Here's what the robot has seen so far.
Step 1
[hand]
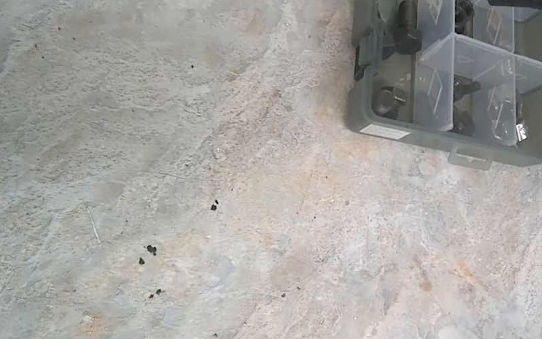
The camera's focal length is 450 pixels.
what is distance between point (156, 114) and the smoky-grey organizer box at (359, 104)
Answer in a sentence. The distance of point (156, 114) from the smoky-grey organizer box at (359, 104) is about 140 mm.
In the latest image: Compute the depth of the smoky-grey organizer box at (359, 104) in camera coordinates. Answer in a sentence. Relative to the camera, the smoky-grey organizer box at (359, 104) sits at a depth of 335 mm.
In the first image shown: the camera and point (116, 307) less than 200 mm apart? No.
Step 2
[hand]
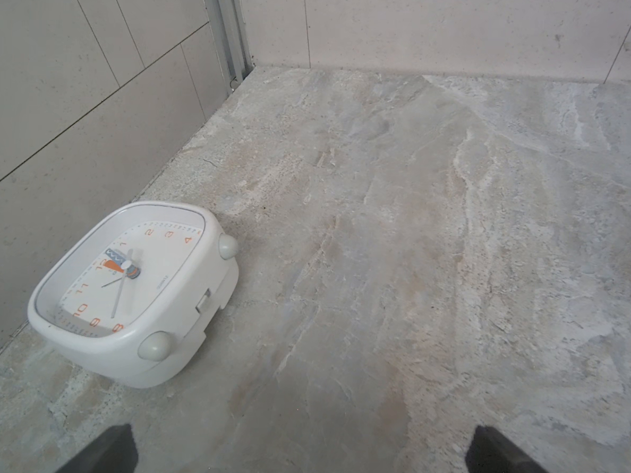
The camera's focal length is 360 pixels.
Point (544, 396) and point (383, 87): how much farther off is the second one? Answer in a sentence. Point (383, 87) is more remote from the camera than point (544, 396) by 198 mm.
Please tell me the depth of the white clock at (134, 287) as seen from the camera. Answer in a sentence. The camera sees the white clock at (134, 287) at a depth of 180 mm.
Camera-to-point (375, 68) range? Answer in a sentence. The range from the camera to point (375, 68) is 425 mm.
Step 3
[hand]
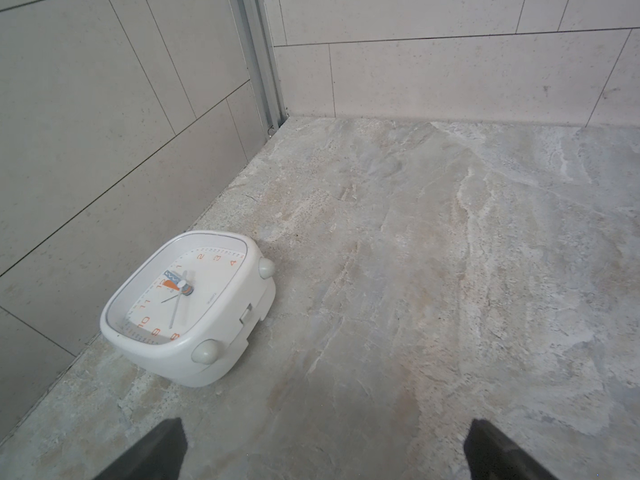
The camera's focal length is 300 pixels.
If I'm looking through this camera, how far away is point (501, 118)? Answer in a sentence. In camera coordinates, point (501, 118) has a depth of 379 mm.
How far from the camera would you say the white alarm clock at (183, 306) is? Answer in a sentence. Measured from the camera, the white alarm clock at (183, 306) is 183 mm away.
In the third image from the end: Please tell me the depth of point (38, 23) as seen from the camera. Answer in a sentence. Point (38, 23) appears at a camera distance of 321 mm.
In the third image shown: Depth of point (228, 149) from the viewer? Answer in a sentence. Point (228, 149) sits 409 mm from the camera.
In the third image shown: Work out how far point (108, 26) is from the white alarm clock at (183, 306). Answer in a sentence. The white alarm clock at (183, 306) lies at a distance from point (108, 26) of about 238 mm.
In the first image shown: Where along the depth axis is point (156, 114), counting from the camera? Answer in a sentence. Point (156, 114) has a depth from the camera of 328 mm.
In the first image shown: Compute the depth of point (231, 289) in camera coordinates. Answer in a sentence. Relative to the camera, point (231, 289) sits at a depth of 319 mm.
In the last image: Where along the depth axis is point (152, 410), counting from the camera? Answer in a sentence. Point (152, 410) appears at a camera distance of 178 mm.
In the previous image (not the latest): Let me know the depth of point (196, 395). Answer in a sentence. Seen from the camera, point (196, 395) lies at a depth of 178 mm.
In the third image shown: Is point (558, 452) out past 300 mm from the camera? No.
